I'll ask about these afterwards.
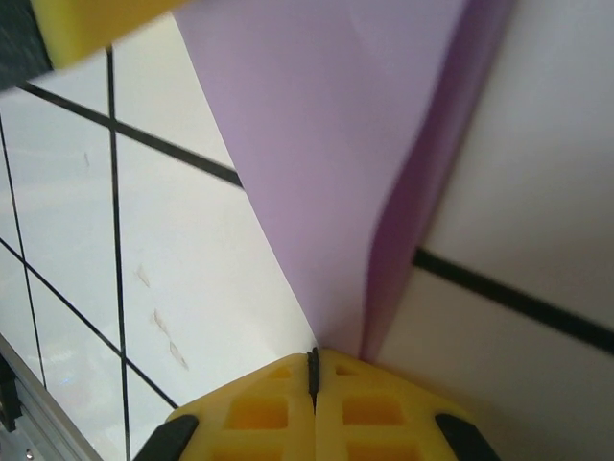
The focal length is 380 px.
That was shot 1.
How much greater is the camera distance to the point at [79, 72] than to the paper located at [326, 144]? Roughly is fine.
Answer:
0.05 m.
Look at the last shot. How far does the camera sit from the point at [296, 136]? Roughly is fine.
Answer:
0.08 m.
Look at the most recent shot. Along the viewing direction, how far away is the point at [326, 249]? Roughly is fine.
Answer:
0.08 m.
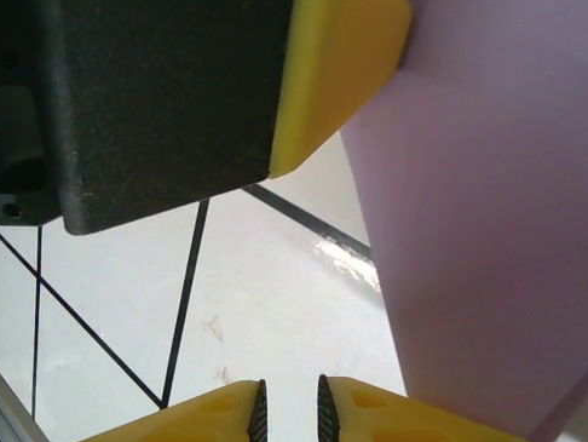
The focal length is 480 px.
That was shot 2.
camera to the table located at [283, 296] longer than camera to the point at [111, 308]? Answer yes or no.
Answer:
No.
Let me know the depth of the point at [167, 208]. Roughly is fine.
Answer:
0.08 m.
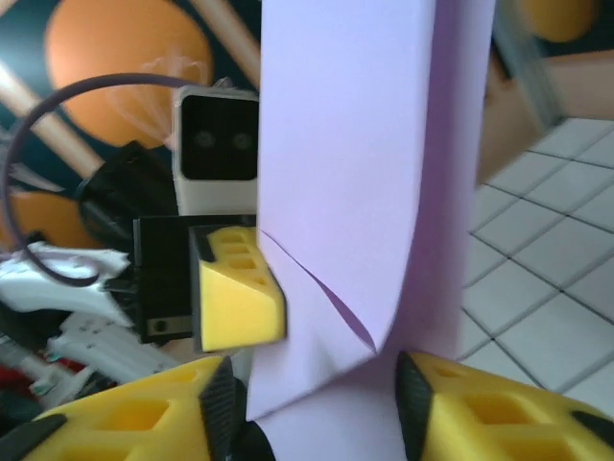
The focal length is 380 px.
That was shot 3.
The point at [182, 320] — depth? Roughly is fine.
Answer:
0.20 m.
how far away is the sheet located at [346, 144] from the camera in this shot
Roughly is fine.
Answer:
0.09 m.
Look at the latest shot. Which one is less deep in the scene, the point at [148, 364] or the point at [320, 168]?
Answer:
The point at [320, 168].
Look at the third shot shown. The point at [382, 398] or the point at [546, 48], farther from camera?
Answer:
The point at [546, 48].
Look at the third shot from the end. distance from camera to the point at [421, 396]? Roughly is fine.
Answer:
0.07 m.
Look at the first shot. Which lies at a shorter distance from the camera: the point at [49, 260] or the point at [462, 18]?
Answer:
The point at [462, 18].
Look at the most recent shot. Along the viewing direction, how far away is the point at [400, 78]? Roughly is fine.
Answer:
0.07 m.
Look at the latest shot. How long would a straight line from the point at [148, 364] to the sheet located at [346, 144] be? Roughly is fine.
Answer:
0.45 m.
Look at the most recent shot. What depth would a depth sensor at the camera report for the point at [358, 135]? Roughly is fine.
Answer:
0.08 m.
